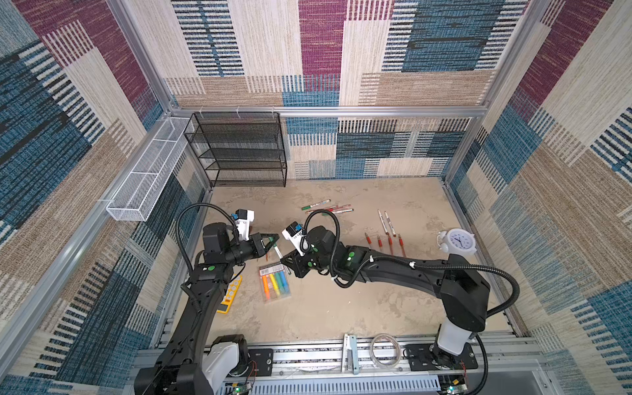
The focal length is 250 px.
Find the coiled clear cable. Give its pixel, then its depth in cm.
(388, 335), 77.9 cm
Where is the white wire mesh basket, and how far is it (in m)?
(136, 197), 0.719 m
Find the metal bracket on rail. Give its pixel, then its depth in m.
(349, 360), 0.733 m
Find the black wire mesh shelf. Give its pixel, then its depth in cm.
(234, 149), 111.3 cm
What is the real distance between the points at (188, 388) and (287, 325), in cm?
46.2
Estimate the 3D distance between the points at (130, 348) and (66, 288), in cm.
30.5
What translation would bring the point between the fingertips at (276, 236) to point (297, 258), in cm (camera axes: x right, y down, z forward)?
7.5, 4.8, -10.0
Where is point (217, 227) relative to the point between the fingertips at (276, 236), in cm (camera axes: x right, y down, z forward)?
-12.2, -4.0, -15.6
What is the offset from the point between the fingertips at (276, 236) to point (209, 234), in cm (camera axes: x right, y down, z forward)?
-12.7, -2.6, -18.7
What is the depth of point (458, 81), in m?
0.896
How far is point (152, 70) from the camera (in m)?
0.822
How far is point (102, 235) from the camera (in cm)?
65.9
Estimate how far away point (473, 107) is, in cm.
96.2
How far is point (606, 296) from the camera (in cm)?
57.9
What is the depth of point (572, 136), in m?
0.639
